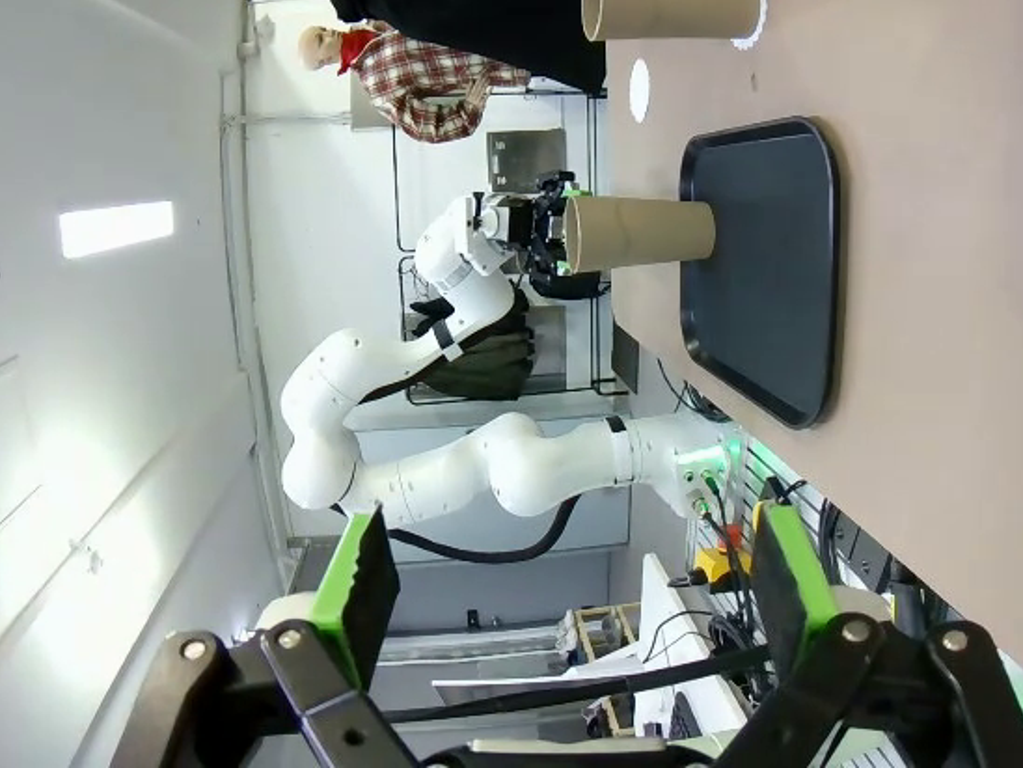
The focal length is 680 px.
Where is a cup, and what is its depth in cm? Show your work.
Location: (612, 232)
Edge pixels: (636, 197), (643, 264)
Size in the image = √((643 - 636)² + (264 - 197)²) = 67 px
Real size ≈ 7.1 cm
Distance = focal length · real size / size in the image = 680 · 7.1 / 67 = 72.1 cm
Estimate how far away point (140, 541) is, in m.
2.617
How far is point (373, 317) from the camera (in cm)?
442.5
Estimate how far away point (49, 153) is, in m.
2.079
